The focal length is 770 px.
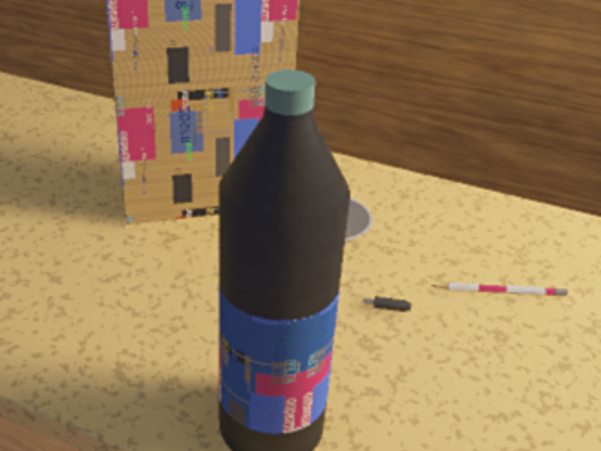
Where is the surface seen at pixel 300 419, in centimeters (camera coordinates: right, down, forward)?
(0.0, 14.6, 58.2)

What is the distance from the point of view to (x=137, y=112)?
0.78m

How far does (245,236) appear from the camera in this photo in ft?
1.59

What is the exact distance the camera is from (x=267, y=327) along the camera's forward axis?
0.52m

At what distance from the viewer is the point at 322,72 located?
1.17 meters

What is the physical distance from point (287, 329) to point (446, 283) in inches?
12.42

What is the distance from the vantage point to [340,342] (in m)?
0.72

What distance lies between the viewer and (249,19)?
0.75 m

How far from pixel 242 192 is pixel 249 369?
0.14 m

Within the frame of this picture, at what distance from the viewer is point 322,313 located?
52.9cm

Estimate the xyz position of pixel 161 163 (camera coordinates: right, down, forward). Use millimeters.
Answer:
(-151, -67, 822)

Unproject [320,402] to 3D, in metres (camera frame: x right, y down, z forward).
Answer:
(0.015, 0.136, 0.592)

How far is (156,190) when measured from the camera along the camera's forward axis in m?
0.84

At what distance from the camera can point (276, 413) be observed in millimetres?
571
